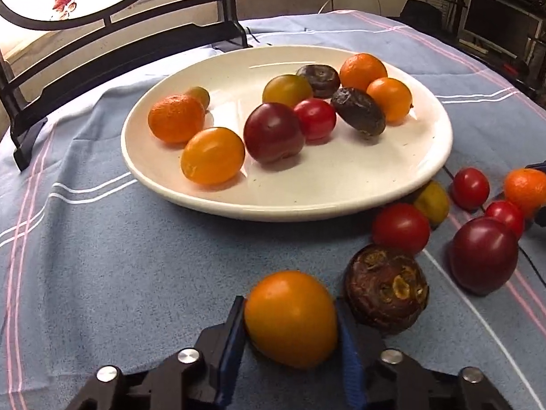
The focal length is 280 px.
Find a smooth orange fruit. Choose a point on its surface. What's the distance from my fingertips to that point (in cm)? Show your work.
Where the fingertips would meet: pixel (288, 308), depth ≈ 13.1 cm
Smooth orange fruit: pixel (289, 313), depth ≈ 9.5 cm
Forward = object depth - fingertip depth = 9.5 - 13.1 = -3.6 cm
Right of the fingertips ≈ 0.0 cm
Down from the fingertips ≈ -0.8 cm
Total distance = √(forward² + right² + down²) = √((-3.6)² + 0.0² + (-0.8)²) = 3.7 cm
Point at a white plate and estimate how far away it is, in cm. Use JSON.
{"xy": [346, 175], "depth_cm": 17.0}
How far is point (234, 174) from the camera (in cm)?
15.8
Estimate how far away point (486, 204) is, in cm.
16.5
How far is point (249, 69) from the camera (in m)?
0.257
